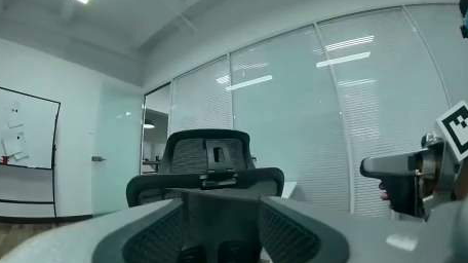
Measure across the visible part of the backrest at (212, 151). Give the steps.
Real span ≈ 30.5 cm
Opposite edges: (164, 151), (249, 151)
Span in the image = 249 - 164 = 85 px
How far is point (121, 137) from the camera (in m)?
2.540
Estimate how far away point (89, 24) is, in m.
2.108
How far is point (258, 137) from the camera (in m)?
1.548
